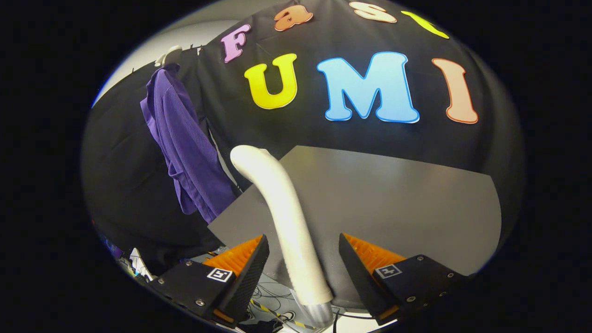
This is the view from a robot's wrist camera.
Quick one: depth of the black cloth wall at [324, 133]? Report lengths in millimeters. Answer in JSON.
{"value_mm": 591}

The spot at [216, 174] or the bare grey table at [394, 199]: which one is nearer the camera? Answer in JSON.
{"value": "bare grey table at [394, 199]"}

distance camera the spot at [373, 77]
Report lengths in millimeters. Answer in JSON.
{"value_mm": 377}

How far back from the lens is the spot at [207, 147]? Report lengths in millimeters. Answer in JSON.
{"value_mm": 315}

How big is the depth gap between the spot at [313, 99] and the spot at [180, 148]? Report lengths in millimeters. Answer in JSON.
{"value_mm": 268}

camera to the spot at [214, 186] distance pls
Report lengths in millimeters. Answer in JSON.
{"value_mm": 349}

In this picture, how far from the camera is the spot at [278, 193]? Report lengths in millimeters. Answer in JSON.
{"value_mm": 167}

